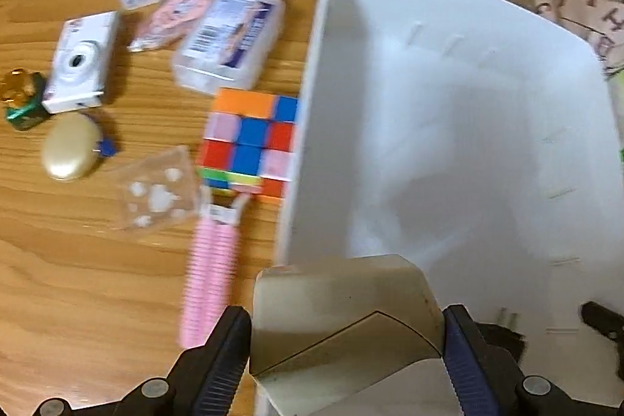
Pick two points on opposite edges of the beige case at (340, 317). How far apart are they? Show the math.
True span ≈ 5.6 cm
Opposite edges: (250, 358), (425, 280)
Span in pixels = √((425 − 250)² + (358 − 280)²) = 192 px
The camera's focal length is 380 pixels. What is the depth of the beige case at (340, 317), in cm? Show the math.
Depth = focal length × true span / span in pixels = 380 × 5.6 / 192 = 11.1 cm
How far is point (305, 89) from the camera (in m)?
0.19
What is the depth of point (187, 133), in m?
0.26
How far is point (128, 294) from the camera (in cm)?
22.4
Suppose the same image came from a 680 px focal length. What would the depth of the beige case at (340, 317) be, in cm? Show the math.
Depth = focal length × true span / span in pixels = 680 × 5.6 / 192 = 19.8 cm
